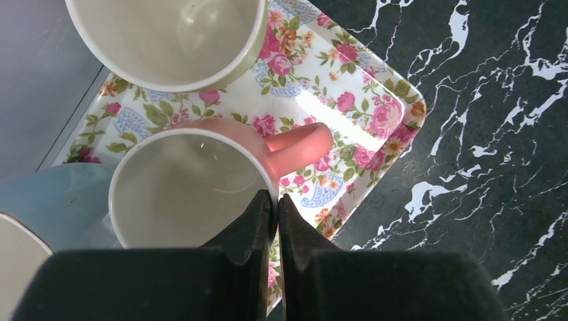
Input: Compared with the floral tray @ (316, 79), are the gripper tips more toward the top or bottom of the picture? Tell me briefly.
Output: The gripper tips are nearer the bottom of the picture than the floral tray @ (316, 79).
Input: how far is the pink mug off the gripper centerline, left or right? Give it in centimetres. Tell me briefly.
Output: 5.1 cm left.
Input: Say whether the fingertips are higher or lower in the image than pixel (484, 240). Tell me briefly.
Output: The fingertips are higher in the image.
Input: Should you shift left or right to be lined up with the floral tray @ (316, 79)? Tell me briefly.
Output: Confirmed: right.
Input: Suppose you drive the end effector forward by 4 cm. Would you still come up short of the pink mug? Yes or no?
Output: no
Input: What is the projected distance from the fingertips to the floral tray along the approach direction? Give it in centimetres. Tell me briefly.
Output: Around 11.1 cm to go.
